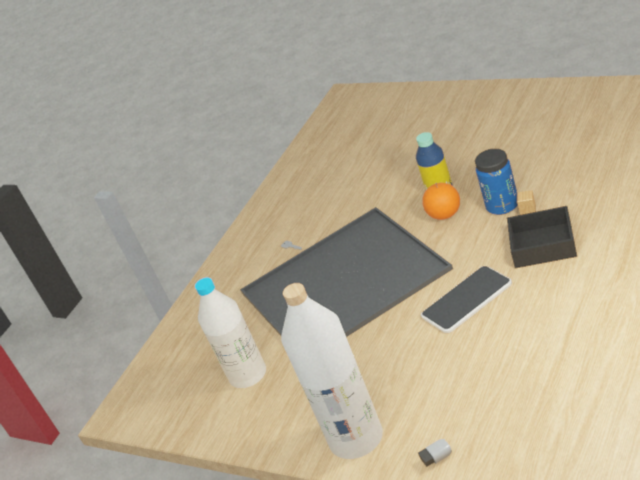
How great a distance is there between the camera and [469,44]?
4.379 m

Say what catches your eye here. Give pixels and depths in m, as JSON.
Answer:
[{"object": "phone", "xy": [466, 299], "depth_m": 1.816}, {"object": "bottle", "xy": [229, 336], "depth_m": 1.756}]

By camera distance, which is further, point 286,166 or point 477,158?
point 286,166

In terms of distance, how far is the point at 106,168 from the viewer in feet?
14.758

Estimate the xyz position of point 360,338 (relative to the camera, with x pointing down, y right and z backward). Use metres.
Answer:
(0.169, 0.070, -1.833)

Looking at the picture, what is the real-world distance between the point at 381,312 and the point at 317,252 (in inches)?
9.74

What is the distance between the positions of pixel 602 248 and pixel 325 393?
59.1 centimetres

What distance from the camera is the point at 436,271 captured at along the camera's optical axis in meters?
1.905

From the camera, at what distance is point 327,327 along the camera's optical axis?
58.91 inches

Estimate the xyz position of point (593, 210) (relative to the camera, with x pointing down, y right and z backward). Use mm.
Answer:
(-53, 490, -1909)

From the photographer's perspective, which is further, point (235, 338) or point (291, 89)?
point (291, 89)

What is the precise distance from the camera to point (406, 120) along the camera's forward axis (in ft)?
7.666

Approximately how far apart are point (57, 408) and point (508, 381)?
6.803 ft

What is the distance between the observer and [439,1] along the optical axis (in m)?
4.764

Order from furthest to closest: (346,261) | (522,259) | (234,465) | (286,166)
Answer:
(286,166), (346,261), (522,259), (234,465)

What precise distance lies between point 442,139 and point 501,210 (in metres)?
0.321

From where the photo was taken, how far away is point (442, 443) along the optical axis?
1.571 metres

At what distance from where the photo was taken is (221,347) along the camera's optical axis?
176.9cm
